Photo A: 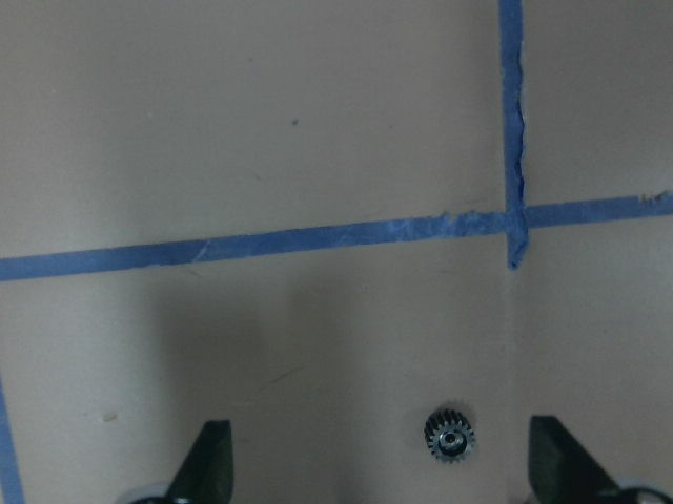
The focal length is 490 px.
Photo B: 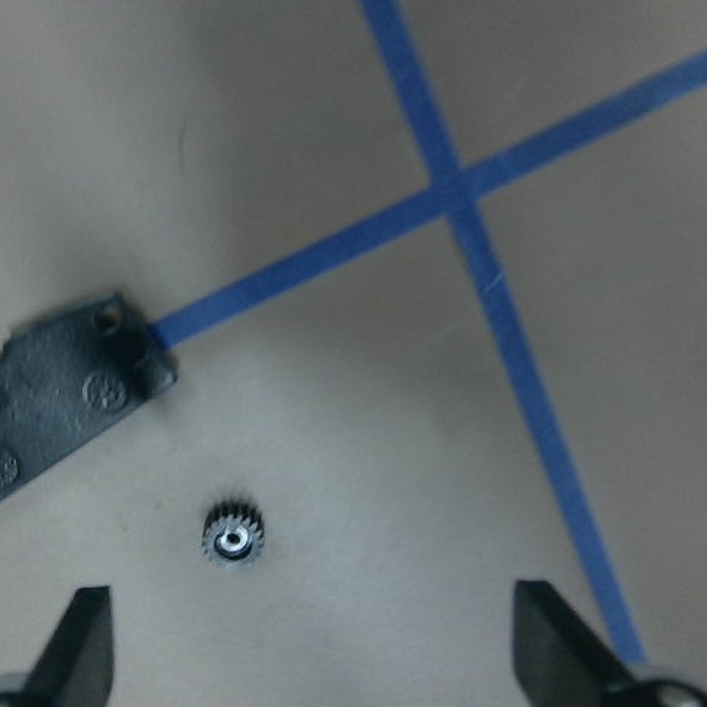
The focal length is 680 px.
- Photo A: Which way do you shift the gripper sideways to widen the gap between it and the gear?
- Left.
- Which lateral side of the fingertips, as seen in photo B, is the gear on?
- Left.
